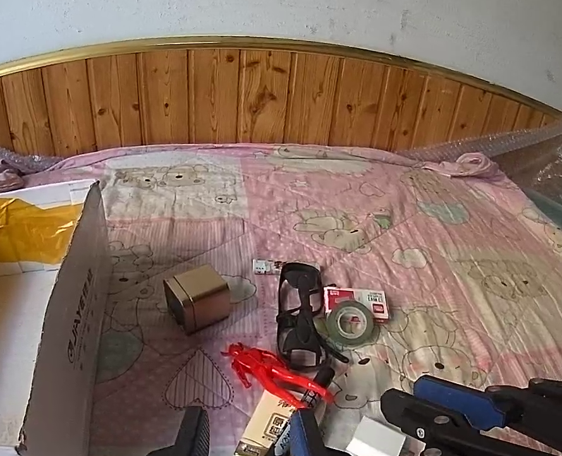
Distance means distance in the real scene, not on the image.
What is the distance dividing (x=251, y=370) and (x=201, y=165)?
46.7 cm

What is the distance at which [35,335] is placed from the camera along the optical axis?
344mm

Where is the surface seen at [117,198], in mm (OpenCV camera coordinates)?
(-258, -57, 588)

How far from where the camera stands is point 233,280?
447 mm

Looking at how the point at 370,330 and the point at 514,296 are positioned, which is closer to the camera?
the point at 370,330

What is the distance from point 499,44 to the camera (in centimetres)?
70.0

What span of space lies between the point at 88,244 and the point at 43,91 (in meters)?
0.48

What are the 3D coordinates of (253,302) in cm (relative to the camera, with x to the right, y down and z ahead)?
(-3.0, 8.2, 41.9)

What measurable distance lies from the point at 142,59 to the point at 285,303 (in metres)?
0.51

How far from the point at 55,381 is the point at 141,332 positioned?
0.520 ft

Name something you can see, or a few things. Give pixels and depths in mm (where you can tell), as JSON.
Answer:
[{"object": "red-and-white staple box", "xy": [366, 300], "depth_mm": 419}, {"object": "white charger", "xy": [375, 442], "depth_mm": 274}, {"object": "gold tin", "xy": [196, 300], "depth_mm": 358}, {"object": "black marker", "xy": [281, 446]}, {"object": "open white cardboard box", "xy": [59, 331], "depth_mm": 234}]

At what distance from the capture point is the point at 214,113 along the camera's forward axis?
71.5 centimetres

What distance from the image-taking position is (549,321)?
454mm

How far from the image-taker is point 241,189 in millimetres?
637

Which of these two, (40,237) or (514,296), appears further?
(514,296)

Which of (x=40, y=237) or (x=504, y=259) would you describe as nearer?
(x=40, y=237)

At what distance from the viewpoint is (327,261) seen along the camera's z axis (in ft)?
1.62

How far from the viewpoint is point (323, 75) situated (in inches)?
27.76
